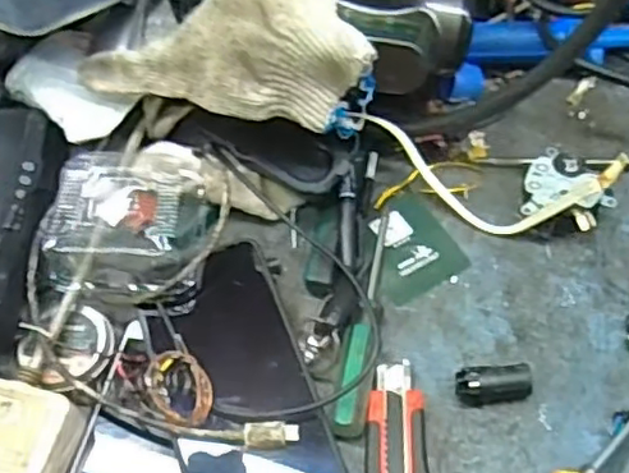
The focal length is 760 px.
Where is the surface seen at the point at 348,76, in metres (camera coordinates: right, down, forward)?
(0.019, -0.088, 0.422)

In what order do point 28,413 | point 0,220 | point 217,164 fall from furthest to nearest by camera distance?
point 217,164 > point 0,220 > point 28,413

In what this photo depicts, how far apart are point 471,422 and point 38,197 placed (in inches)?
10.79

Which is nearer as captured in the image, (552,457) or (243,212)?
(552,457)

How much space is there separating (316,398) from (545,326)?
0.14 meters

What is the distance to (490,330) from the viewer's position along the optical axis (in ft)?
1.40

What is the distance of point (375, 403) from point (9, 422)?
183 mm

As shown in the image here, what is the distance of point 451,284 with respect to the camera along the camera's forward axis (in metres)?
0.45

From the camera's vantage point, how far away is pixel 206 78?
16.86 inches

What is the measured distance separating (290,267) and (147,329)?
0.10 m

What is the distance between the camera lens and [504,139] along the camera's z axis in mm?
513

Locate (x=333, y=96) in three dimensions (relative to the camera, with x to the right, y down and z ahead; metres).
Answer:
(0.011, -0.080, 0.440)

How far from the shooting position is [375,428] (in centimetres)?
38.6

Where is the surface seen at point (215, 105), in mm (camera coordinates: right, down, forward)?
(-55, -73, 435)

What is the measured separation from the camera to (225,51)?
16.48 inches

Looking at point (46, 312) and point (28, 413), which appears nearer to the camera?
point (28, 413)

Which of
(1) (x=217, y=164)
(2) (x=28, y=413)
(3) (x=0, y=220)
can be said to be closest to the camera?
(2) (x=28, y=413)

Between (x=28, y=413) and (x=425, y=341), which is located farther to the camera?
(x=425, y=341)

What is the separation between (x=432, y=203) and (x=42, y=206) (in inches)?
9.16

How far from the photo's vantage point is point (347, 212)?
0.46 metres

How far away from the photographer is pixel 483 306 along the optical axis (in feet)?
1.44

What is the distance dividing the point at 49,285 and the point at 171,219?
86mm

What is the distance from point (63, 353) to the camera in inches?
16.46
